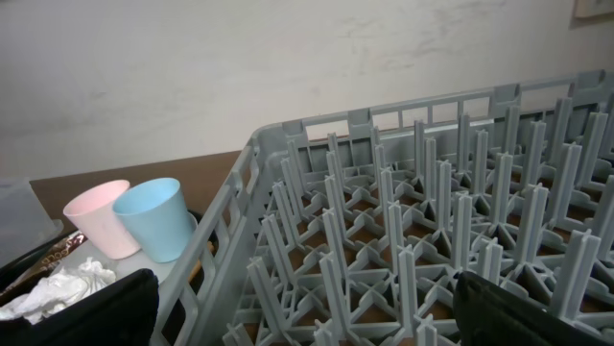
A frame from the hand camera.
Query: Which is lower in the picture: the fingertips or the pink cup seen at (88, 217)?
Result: The fingertips are lower in the picture.
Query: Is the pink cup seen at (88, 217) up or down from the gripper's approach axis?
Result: In the gripper frame, pointing straight at the pink cup seen at (88, 217) requires the gripper to move down.
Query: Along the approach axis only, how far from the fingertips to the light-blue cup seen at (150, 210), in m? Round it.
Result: Roughly 0.21 metres.
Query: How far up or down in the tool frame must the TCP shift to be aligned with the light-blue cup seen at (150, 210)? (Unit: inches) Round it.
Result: The up/down move of the end effector in its own frame that lines it up with the light-blue cup seen at (150, 210) is 4 inches down.
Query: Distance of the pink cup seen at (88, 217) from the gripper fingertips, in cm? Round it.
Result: 36 centimetres in a straight line.
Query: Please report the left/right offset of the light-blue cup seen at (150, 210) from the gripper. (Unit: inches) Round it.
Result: Roughly 7 inches to the left for the light-blue cup seen at (150, 210).
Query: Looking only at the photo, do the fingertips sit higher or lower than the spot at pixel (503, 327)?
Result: In the photo, the fingertips appear higher than the spot at pixel (503, 327).
